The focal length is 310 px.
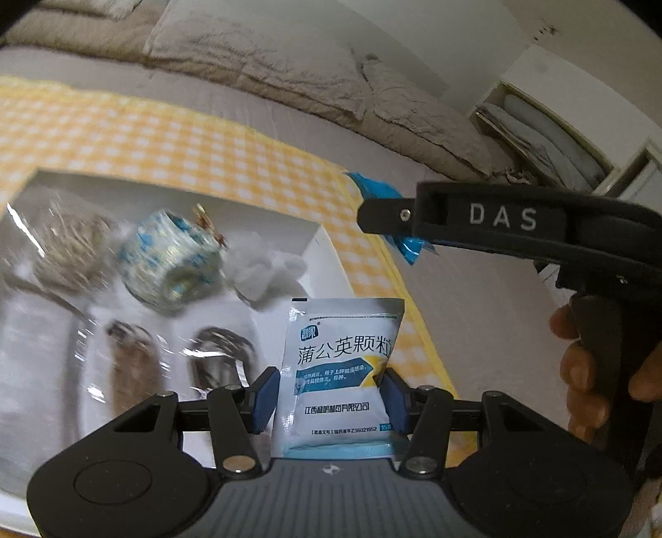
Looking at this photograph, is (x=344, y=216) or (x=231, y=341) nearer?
(x=231, y=341)

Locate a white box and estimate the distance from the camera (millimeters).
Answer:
(318,252), 335 millimeters

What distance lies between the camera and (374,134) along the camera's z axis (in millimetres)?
921

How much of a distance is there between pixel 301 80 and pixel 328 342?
87.7cm

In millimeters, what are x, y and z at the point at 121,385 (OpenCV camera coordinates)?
(-132, 52, 157)

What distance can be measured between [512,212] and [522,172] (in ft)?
5.394

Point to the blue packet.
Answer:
(409,244)

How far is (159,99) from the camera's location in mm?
424

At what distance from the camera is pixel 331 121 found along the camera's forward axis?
84.0 cm

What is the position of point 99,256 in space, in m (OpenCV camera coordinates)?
(-0.176, -0.034, 0.185)

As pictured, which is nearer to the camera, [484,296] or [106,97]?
[106,97]

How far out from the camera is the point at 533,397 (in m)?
0.484

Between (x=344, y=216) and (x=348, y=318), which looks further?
(x=344, y=216)

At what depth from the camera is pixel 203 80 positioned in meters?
0.595

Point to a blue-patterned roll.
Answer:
[169, 257]

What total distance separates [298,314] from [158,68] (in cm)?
80.8

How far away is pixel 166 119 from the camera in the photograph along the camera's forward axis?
391mm

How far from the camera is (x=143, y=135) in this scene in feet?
1.115

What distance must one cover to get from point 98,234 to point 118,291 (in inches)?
1.96

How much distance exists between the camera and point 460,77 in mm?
1129
